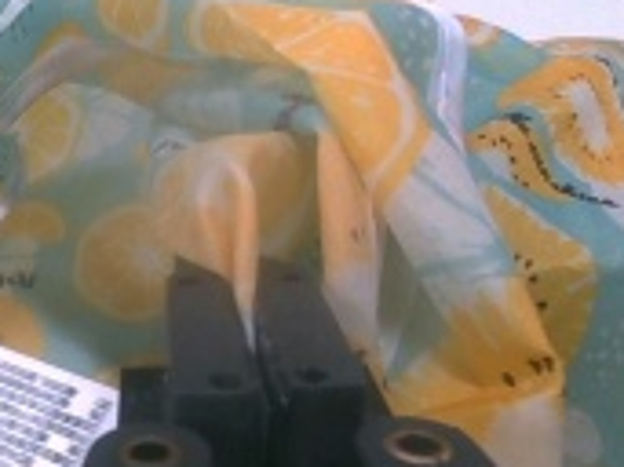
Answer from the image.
Operator: Camera-to-pixel (217, 439) range (centimetres)? Leave out the unit.
Robot: 8.0
Operator: camera to pixel (428, 421) distance pls
Measure in centimetres. Leave out the unit.
Robot: 8.0
Operator: Can you measure pixel (147, 71) to pixel (428, 421) (centimetres)? Leave out the unit.
Robot: 11.1
Operator: Determine whether pixel (359, 425) is positioned at a distance of less than 5 cm from the camera. Return a boolean.
Robot: False
Operator: Depth comparison between pixel (176, 363) and pixel (147, 71): which is farther?
Robot: pixel (147, 71)
